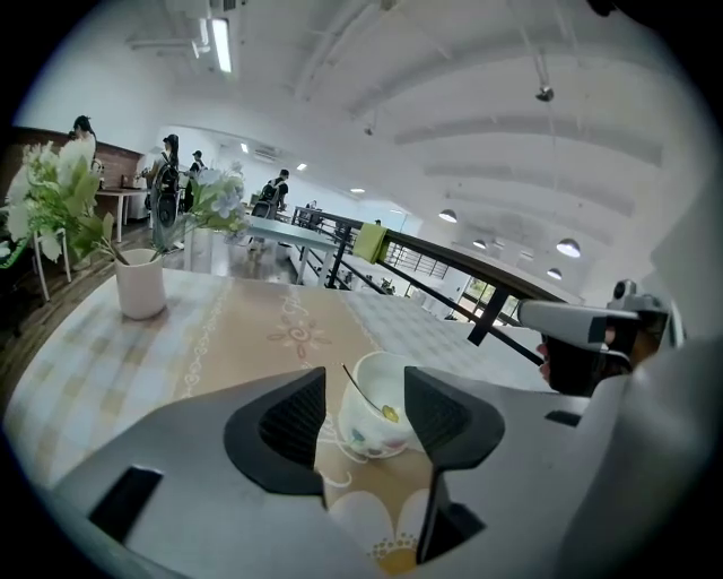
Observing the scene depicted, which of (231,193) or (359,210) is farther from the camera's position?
(359,210)

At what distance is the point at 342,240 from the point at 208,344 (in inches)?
57.13

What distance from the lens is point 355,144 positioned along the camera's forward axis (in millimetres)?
3261

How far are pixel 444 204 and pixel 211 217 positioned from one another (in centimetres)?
551.5

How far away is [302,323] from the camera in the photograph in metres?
0.324

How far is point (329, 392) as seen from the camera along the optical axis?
206 mm

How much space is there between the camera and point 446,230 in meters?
4.741

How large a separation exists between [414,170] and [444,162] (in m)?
1.009

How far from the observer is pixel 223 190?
0.198 metres

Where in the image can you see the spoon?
(373,399)

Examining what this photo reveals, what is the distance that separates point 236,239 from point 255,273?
6.921ft

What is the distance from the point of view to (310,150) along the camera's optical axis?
296.2 cm

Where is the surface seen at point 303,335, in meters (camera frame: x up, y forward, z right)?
(-0.083, 0.295, -0.107)

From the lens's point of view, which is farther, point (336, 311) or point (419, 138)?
point (419, 138)

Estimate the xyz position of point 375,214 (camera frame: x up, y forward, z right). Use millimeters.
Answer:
(2188, 4706, 389)

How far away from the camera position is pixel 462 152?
8.826ft

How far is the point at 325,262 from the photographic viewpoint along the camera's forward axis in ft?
4.747

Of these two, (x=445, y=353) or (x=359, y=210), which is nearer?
(x=445, y=353)
